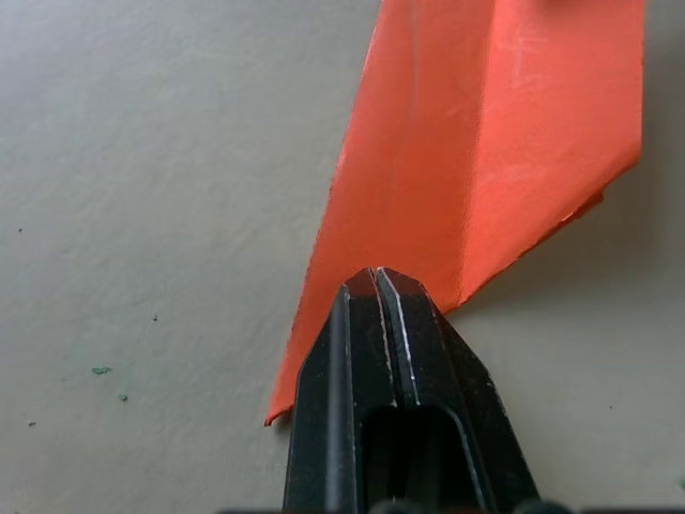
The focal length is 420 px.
more distant: the surface at (108, 266) or the surface at (320, 80):
The surface at (320, 80)
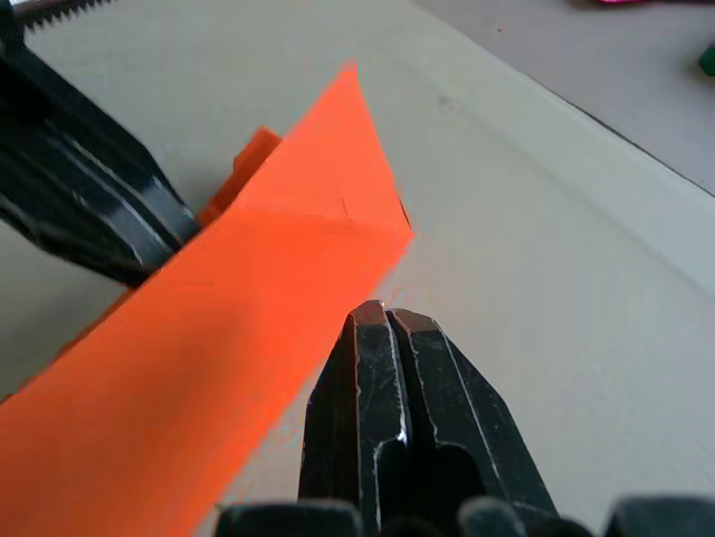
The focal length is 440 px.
more distant: the surface at (634, 397) or the surface at (12, 203):
The surface at (634, 397)
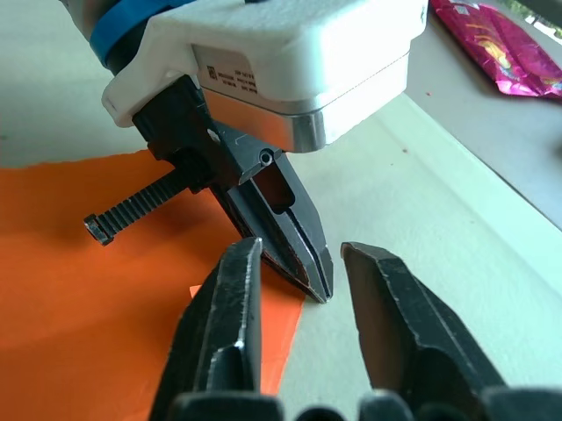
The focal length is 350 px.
more distant: the surface at (403, 303) or the surface at (439, 206):
The surface at (439, 206)
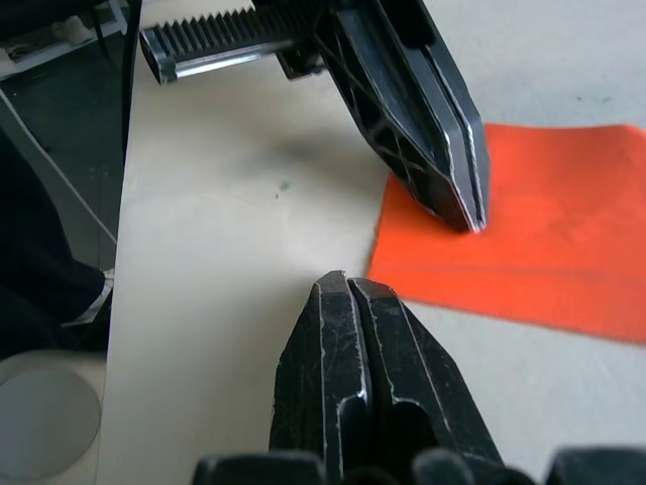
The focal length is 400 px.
more distant: the surface at (399, 95) or the surface at (596, 109):
The surface at (596, 109)
